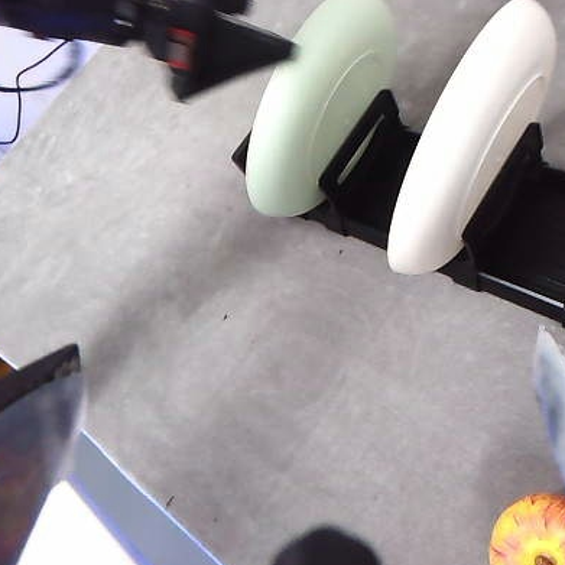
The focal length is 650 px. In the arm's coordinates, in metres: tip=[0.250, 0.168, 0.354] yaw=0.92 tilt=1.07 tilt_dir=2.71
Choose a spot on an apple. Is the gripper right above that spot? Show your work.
Apple: at (541, 544)
Where the gripper would land: below the image
Error right in the image ≈ 0.040 m
Error up in the image ≈ -0.049 m (as if seen from straight overhead; perspective puts the point's pixel above the landing spot)
Image right, in the arm's axes = (cos(yaw), sin(yaw)) = (cos(0.92), sin(0.92)) = (0.606, 0.796)
Image up, in the arm's axes = (-sin(yaw), cos(yaw)) = (-0.796, 0.606)
Move = error right · image right + error up · image up = 0.040 · (0.606, 0.796) + (-0.049) · (-0.796, 0.606) = (0.063, 0.002) m
Goal = tip + move = (0.250, 0.168) + (0.063, 0.002) = (0.313, 0.170) m
Length of the move = √(0.063² + 0.002²) = 0.063 m
Lined up (within 0.02 m)? 0.063 ≥ 0.02, so no
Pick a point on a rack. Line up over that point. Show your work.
Rack: at (535, 242)
Where the gripper would land: below the image
Error right in the image ≈ 0.059 m
Error up in the image ≈ 0.243 m
Image right, in the arm's axes = (cos(yaw), sin(yaw)) = (cos(0.92), sin(0.92)) = (0.606, 0.796)
Image up, in the arm's axes = (-sin(yaw), cos(yaw)) = (-0.796, 0.606)
Move = error right · image right + error up · image up = 0.059 · (0.606, 0.796) + 0.243 · (-0.796, 0.606) = (-0.158, 0.194) m
Goal = tip + move = (0.250, 0.168) + (-0.158, 0.194) = (0.092, 0.362) m
Length of the move = √((-0.158)² + 0.194²) = 0.250 m
Lined up already (within 0.02 m)? 0.250 ≥ 0.02, so no
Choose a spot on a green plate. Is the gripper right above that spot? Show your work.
Green plate: at (321, 103)
Where the gripper would land: below the image
Error right in the image ≈ -0.064 m
Error up in the image ≈ 0.300 m
Image right, in the arm's axes = (cos(yaw), sin(yaw)) = (cos(0.92), sin(0.92)) = (0.606, 0.796)
Image up, in the arm's axes = (-sin(yaw), cos(yaw)) = (-0.796, 0.606)
Move = error right · image right + error up · image up = -0.064 · (0.606, 0.796) + 0.300 · (-0.796, 0.606) = (-0.278, 0.131) m
Goal = tip + move = (0.250, 0.168) + (-0.278, 0.131) = (-0.028, 0.299) m
Length of the move = √((-0.278)² + 0.131²) = 0.307 m
Lined up (within 0.02 m)? 0.307 ≥ 0.02, so no
